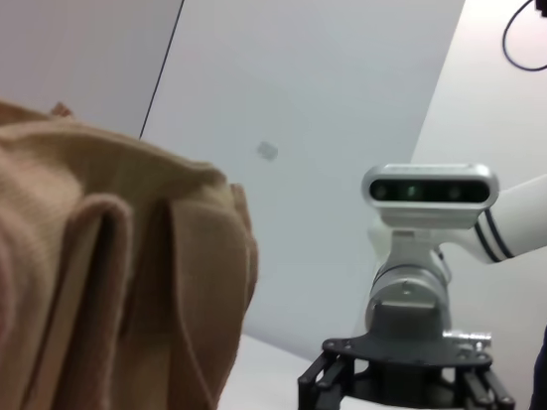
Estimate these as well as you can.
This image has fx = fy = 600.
Could you check which is nearer to the camera, the point at 58,44 or the point at 254,95?
Answer: The point at 58,44.
Which of the point at 542,297 and the point at 76,2 is at the greater distance from the camera?
Answer: The point at 542,297.
How far from the point at 76,2 is the point at 267,109?
Answer: 0.327 meters.
Looking at this photo, is the point at 292,91 or the point at 33,15 farther from where the picture was taken?
Answer: The point at 292,91.
So how far away from us is the point at 267,109 in this picture?
Answer: 0.917 meters.
